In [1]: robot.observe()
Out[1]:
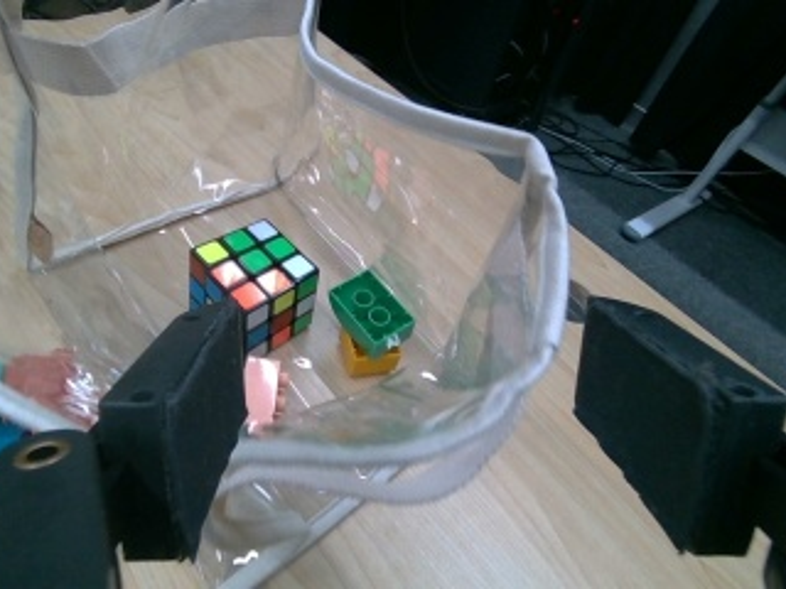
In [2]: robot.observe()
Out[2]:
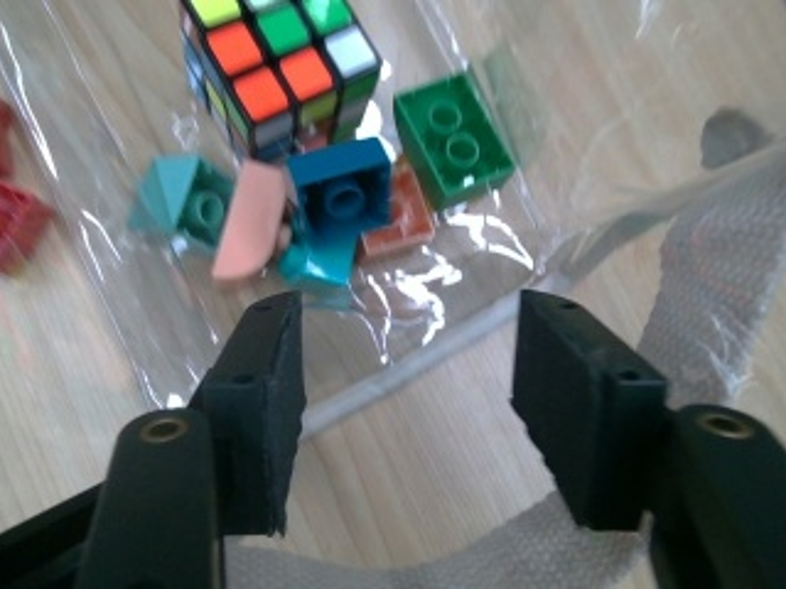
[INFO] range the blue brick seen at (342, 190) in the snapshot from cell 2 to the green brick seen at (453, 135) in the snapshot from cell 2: 2.0 inches.
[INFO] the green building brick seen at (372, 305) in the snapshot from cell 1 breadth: 2.1 inches.
